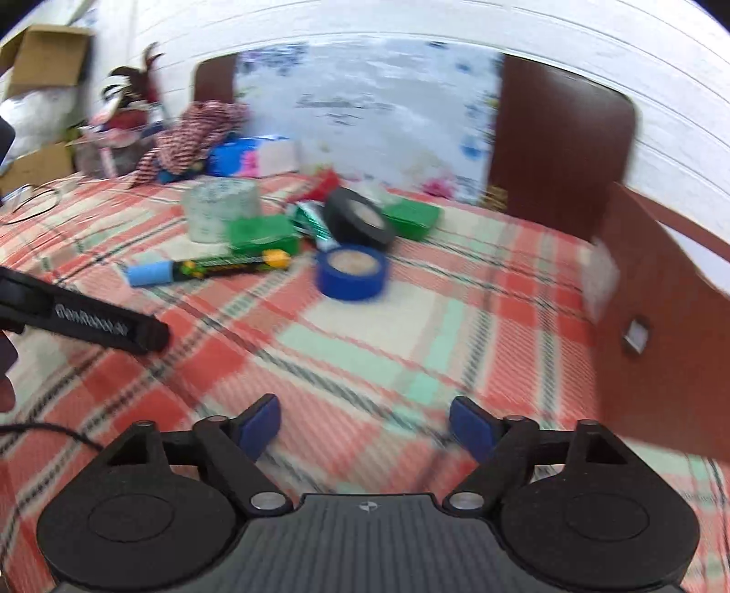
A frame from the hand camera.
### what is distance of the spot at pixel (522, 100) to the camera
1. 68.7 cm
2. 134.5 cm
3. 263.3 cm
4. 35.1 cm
4. 35.1 cm

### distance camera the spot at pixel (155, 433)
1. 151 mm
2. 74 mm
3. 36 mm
2. 74 mm

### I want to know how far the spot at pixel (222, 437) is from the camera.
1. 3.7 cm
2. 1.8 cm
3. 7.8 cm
3. 7.8 cm

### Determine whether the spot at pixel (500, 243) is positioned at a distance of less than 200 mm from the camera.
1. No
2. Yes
1. No

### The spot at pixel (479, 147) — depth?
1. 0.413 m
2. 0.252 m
1. 0.413 m

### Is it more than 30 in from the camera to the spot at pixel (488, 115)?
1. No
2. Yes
1. No

